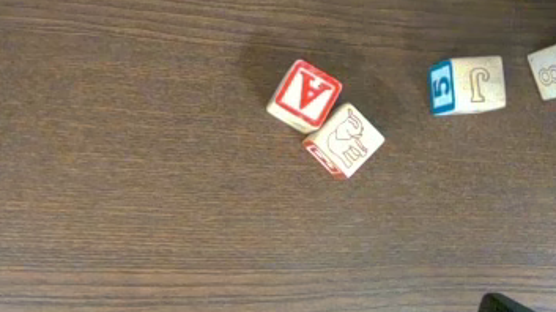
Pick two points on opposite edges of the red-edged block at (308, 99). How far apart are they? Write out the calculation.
True size ≈ 3.1 cm
Edge pixels: (280, 83), (328, 111)
Size in pixels = sqrt((328 - 280)^2 + (111 - 83)^2) = 56 px
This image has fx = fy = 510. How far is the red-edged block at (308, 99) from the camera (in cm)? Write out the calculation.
Depth = focal length * true size / size in pixels = 510 * 3.1 / 56 = 28.2 cm
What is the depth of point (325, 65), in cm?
32.0
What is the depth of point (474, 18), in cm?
32.8
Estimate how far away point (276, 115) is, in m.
0.305
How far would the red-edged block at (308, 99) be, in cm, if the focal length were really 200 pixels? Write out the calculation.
Depth = focal length * true size / size in pixels = 200 * 3.1 / 56 = 11.1 cm
